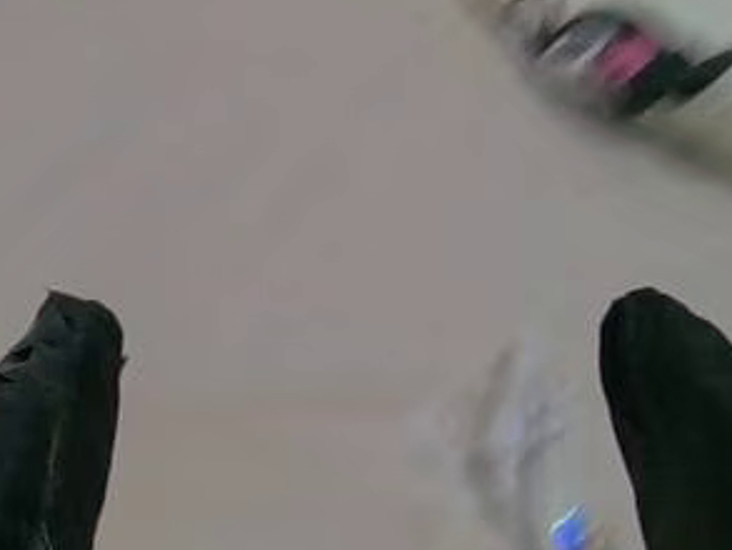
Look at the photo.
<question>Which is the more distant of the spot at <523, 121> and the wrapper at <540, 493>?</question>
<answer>The spot at <523, 121></answer>
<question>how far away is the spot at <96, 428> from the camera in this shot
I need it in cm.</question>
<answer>9.2cm</answer>
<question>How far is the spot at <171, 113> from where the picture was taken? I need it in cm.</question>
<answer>76.5cm</answer>
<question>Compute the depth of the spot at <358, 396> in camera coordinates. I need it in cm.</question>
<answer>58.5cm</answer>
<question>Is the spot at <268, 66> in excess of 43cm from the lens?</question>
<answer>Yes</answer>
